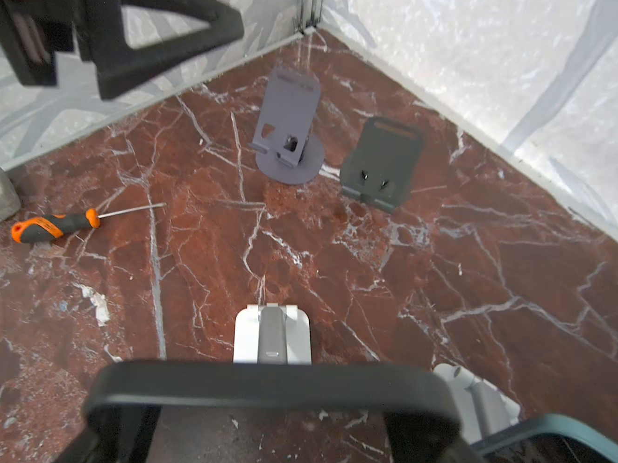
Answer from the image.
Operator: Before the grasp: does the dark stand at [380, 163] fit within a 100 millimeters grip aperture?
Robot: yes
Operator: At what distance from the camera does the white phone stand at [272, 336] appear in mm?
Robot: 237 millimeters
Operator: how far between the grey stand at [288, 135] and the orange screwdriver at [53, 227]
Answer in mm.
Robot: 259 millimeters
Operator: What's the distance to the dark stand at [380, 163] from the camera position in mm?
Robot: 321 millimeters
